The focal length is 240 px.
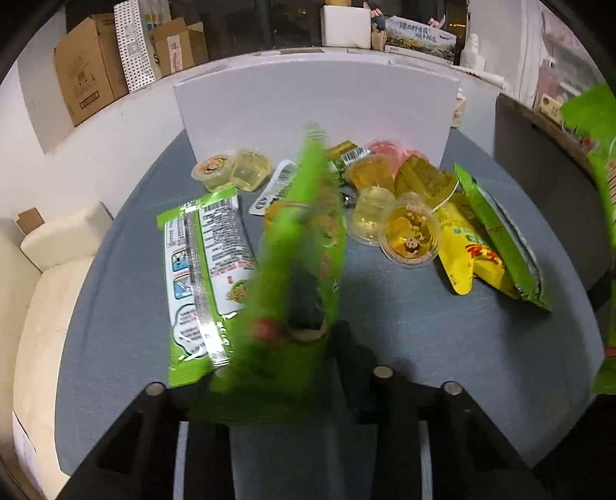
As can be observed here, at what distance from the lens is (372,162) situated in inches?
7.37

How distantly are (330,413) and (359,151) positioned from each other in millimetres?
205

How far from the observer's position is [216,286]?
0.139 m

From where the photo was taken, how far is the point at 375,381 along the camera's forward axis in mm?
74

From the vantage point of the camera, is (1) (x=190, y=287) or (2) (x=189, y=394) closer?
(2) (x=189, y=394)

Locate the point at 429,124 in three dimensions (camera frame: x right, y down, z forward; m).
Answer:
(0.135, -0.153, 0.195)

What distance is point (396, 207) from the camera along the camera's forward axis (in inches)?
5.75

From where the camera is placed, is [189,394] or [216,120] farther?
[216,120]

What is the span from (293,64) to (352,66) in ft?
0.169

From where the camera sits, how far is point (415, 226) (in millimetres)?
142

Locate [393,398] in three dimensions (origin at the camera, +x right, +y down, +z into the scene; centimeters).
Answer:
(2.9, 4.2, 6.3)

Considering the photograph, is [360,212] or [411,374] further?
[360,212]

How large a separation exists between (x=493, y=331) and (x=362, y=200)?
13.8 cm

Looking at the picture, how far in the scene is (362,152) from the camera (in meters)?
0.195

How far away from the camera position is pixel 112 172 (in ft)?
1.525

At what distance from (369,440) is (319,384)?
0.043 meters

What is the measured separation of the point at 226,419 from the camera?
0.060 meters
